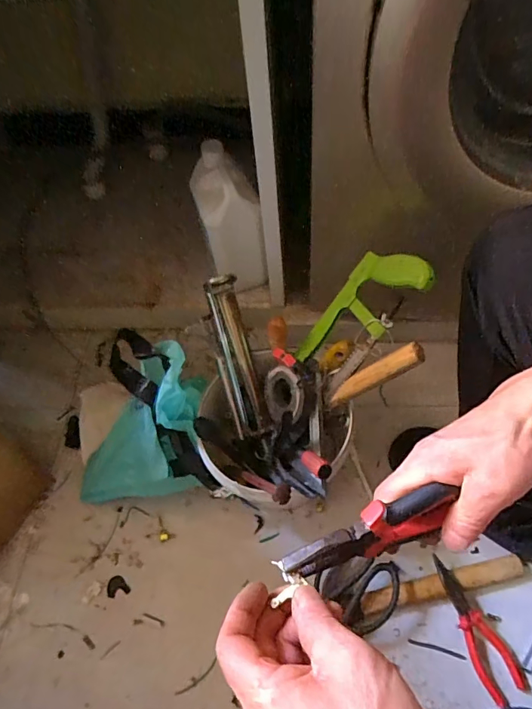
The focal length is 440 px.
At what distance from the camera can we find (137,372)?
2.072ft

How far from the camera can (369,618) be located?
2.027 ft

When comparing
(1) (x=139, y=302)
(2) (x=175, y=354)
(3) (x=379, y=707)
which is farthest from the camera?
(1) (x=139, y=302)

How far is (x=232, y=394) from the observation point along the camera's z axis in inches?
26.13

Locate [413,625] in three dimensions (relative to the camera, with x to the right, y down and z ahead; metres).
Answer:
(0.213, 0.392, 0.611)

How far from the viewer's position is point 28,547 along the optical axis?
707 mm

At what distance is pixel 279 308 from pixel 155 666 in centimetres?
60.3

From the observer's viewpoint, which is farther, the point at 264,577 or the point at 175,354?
the point at 264,577

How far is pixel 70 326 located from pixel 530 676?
953 mm

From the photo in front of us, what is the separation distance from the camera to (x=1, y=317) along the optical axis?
874mm

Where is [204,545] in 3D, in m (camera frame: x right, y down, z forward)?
(-0.098, 0.309, 0.697)

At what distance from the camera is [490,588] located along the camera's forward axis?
61.9 centimetres

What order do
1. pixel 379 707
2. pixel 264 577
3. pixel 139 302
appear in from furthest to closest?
pixel 139 302 → pixel 264 577 → pixel 379 707

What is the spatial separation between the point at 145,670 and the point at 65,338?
591mm

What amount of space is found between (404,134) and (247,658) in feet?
1.714

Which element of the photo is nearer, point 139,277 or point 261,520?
point 261,520

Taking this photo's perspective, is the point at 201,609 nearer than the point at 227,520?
Yes

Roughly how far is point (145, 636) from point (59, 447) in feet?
1.157

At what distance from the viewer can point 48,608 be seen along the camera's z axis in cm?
65.2

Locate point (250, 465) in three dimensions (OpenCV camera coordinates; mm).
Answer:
(-22, 166, 646)

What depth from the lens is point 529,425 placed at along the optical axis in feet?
0.952

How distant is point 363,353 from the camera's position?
0.598m

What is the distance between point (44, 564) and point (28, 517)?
88 mm
